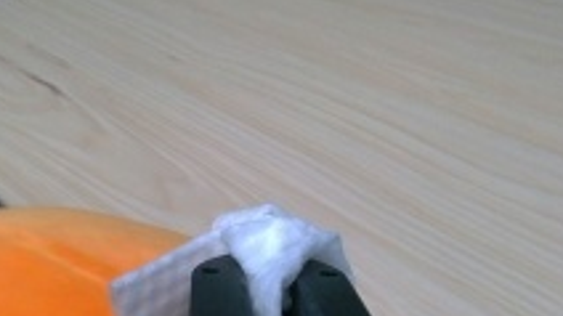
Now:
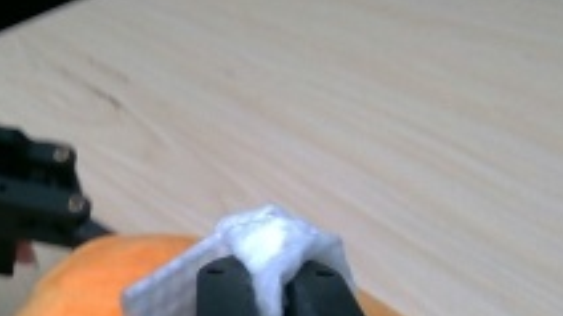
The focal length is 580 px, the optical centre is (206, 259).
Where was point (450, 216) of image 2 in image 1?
[396, 198]
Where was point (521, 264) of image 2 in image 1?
[468, 244]
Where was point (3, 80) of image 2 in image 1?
out of view
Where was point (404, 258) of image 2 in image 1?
[350, 241]
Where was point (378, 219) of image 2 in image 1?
[323, 202]
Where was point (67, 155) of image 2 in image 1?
moved
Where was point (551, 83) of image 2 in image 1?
[495, 66]
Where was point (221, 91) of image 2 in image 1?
[164, 76]
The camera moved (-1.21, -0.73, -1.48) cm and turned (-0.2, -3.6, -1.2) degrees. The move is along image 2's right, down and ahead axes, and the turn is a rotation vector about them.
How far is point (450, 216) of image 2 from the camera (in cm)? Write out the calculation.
Same point in image 1: (396, 198)
Lens distortion: small
Without the rotation = (396, 198) rotated by (0.2, 3.6, 1.2) degrees = (439, 199)
Shift in y = 199 - 216 = -17 px
Pixels from centre = 199 - 259 = -60 px
Depth = (focal length × move down - pixels from centre × move ahead) / shift = (580 × (-0.73) - (-60) × (-1.48)) / (-17) = (-423.4 - 88.8) / (-17) = -512.2 / (-17) = 30.1 cm
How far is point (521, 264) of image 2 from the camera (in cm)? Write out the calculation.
Same point in image 1: (468, 244)
Lens distortion: small
Without the rotation = (468, 244) rotated by (0.2, 3.6, 1.2) degrees = (514, 248)
Shift in y = 248 - 264 = -16 px
Pixels from centre = 248 - 259 = -11 px
Depth = (focal length × move down - pixels from centre × move ahead) / shift = (580 × (-0.73) - (-11) × (-1.48)) / (-16) = (-423.4 - 16.28) / (-16) = -439.68 / (-16) = 27.5 cm
